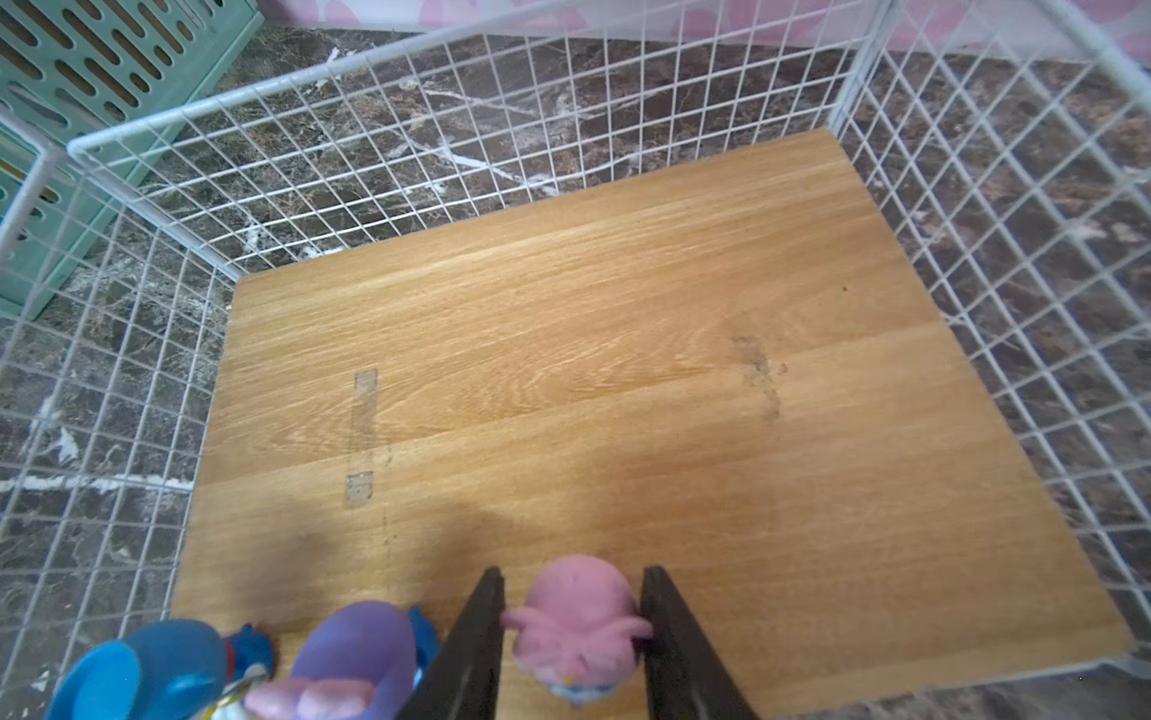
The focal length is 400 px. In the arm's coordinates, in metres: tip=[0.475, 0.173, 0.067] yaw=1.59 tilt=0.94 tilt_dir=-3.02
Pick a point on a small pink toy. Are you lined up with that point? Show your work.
Small pink toy: pixel (579, 624)
Where the gripper would land if lowered vertically: (573, 591)
Gap right in the picture ≈ 0.002 m
Gap up in the picture ≈ -0.006 m
Picture right, in the arm's axes = (cos(yaw), sin(yaw)) = (cos(1.59), sin(1.59)) = (-0.019, 1.000)
Picture up, in the arm's axes = (-sin(yaw), cos(yaw)) = (-1.000, -0.019)
Move = gap right × picture right + gap up × picture up = 0.002 × (-0.019, 1.000) + (-0.006) × (-1.000, -0.019) = (0.006, 0.002) m
New position = tip + move = (0.475, 0.173) + (0.006, 0.002) = (0.481, 0.175) m
Distance to move = √(0.006² + 0.002²) = 0.006 m
Lined up (within 0.02 m)? 0.006 < 0.02, so yes
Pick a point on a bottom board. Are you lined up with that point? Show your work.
Bottom board: pixel (561, 344)
Where the gripper would land if lowered vertically: (573, 591)
Gap right in the picture ≈ -0.009 m
Gap up in the picture ≈ 0.080 m
Picture right, in the arm's axes = (cos(yaw), sin(yaw)) = (cos(1.59), sin(1.59)) = (-0.019, 1.000)
Picture up, in the arm's axes = (-sin(yaw), cos(yaw)) = (-1.000, -0.019)
Move = gap right × picture right + gap up × picture up = -0.009 × (-0.019, 1.000) + 0.080 × (-1.000, -0.019) = (-0.080, -0.011) m
New position = tip + move = (0.475, 0.173) + (-0.080, -0.011) = (0.395, 0.162) m
Distance to move = √((-0.080)² + (-0.011)²) = 0.081 m
Lined up (within 0.02 m)? 0.081 ≥ 0.02, so no
